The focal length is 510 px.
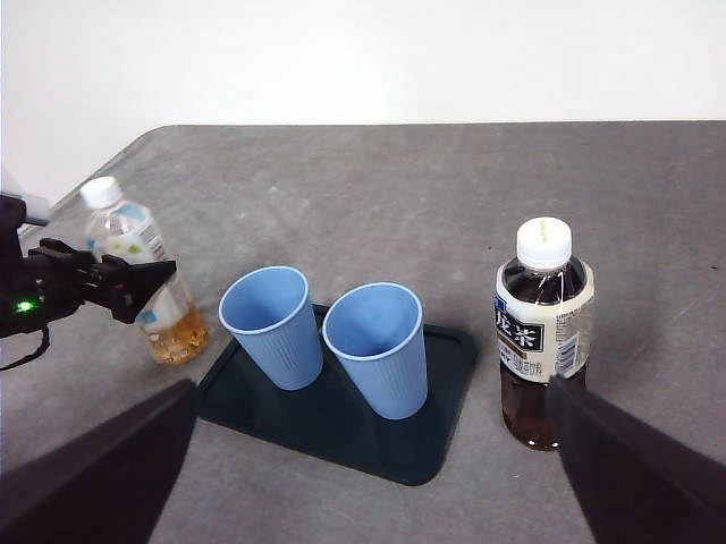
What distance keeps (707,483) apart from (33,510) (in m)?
0.097

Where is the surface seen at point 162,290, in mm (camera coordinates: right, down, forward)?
(-210, 21, 516)

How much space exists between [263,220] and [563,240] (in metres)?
0.522

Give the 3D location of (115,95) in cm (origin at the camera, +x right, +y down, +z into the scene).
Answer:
(-52.0, -35.4, 104.0)

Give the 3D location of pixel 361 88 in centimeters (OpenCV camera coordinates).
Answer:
(-1.8, -29.8, 84.1)

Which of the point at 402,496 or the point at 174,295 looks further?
the point at 174,295

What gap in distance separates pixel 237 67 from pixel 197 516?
0.733 m

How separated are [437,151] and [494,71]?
0.448ft

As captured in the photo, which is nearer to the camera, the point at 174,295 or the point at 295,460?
the point at 295,460

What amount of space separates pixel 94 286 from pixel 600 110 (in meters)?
0.676

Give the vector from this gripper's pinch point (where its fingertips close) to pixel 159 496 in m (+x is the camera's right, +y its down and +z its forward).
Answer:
(-0.045, 0.017, -0.018)

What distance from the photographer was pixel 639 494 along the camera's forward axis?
0.284 ft

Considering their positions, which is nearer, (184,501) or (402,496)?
(402,496)

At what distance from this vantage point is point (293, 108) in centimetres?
91.5

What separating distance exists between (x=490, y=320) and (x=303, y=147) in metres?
0.494

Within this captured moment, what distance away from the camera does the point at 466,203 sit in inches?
26.37

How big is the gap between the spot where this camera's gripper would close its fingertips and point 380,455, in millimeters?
344

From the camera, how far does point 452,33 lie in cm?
72.9

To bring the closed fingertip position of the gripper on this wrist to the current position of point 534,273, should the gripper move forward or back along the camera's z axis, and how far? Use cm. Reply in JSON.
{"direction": "forward", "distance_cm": 18.5}

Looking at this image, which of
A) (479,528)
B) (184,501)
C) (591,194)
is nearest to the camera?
(479,528)

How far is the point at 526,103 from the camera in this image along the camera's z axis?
76.1 centimetres

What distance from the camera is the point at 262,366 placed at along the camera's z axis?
0.481 meters

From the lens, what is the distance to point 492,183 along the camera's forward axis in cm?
69.0

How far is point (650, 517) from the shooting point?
0.276ft

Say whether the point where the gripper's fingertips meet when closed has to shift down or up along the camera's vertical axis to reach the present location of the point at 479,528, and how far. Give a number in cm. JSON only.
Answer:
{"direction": "down", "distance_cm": 16.5}

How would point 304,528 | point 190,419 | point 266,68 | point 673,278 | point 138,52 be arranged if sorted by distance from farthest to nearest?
1. point 138,52
2. point 266,68
3. point 673,278
4. point 304,528
5. point 190,419

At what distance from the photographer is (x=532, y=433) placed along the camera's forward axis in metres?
0.407
